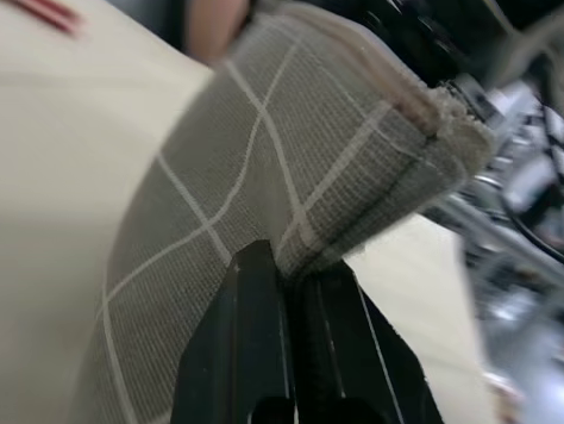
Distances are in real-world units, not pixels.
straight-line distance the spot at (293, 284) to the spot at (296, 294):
0.003 meters
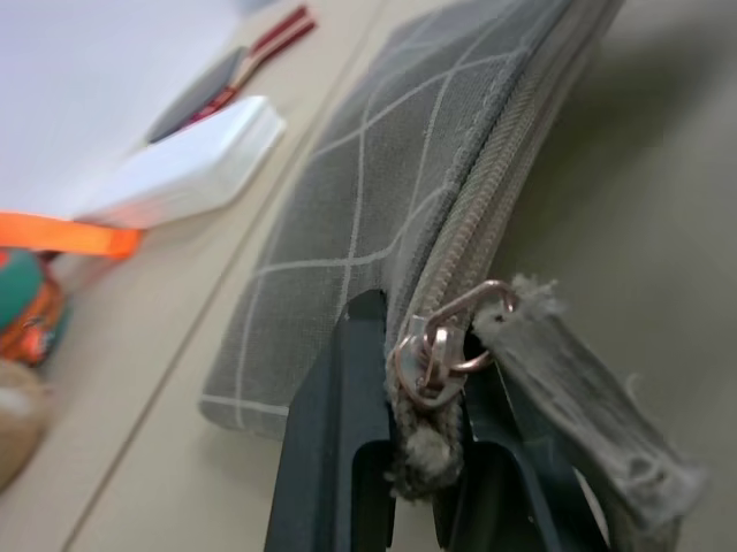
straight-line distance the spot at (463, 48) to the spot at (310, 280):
0.075 meters
